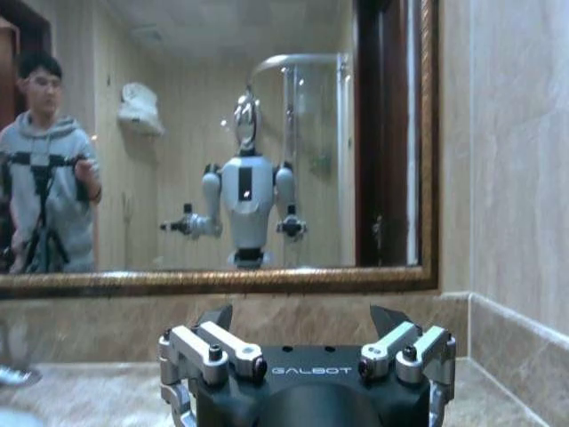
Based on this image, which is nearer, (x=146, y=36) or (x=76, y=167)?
(x=76, y=167)

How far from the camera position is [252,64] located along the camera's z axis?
4.971 feet

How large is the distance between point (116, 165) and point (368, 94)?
1.06 m

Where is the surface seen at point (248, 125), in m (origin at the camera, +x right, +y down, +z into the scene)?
(-0.122, -0.225, 0.924)

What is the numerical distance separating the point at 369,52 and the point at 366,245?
0.49 m

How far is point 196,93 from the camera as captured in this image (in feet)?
5.00

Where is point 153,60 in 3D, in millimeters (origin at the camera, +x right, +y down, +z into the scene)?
(-687, -616, 1479)

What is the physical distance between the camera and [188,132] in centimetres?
152.1

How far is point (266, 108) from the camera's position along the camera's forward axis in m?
1.42

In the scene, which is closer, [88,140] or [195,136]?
[88,140]

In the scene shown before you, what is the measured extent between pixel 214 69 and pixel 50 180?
34.77 inches

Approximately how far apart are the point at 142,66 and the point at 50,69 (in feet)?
1.75

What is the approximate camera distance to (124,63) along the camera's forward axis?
1.29m

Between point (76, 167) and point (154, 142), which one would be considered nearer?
point (76, 167)

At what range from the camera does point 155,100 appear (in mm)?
1380

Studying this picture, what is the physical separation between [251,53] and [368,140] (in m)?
0.83

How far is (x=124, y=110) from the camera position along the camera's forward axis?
1.26 metres

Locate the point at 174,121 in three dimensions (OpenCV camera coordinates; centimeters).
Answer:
(-59.3, -38.9, 152.5)

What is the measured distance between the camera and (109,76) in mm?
1210

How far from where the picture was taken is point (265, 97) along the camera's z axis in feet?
4.61

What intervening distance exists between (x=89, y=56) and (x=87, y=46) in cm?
2.9
